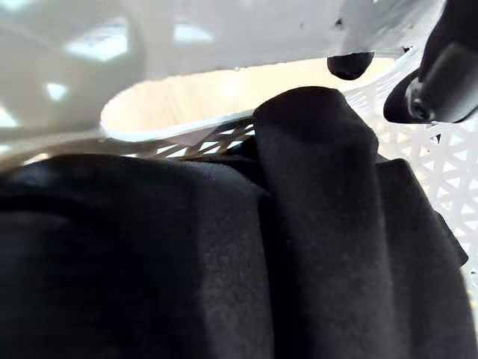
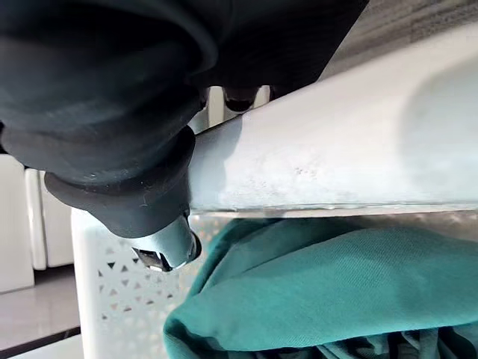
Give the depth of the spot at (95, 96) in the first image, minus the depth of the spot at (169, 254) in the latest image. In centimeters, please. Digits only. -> -3.0
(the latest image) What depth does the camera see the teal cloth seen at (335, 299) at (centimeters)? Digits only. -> 9.3
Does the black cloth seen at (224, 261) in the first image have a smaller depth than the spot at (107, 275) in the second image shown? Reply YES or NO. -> YES.
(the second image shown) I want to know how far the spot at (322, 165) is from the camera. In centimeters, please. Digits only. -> 6.6
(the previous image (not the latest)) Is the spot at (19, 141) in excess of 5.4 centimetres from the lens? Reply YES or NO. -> YES.
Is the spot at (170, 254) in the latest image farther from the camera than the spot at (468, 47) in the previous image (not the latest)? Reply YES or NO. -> YES.
